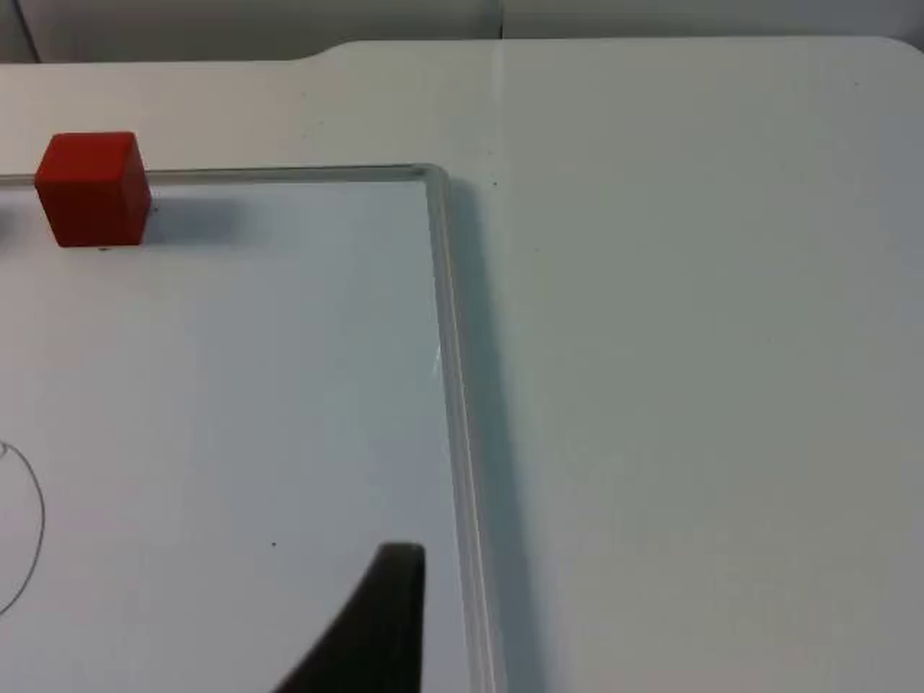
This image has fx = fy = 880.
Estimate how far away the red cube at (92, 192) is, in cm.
51.9
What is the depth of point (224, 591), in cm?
39.9
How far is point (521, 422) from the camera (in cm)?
47.1
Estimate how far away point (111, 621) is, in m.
0.39
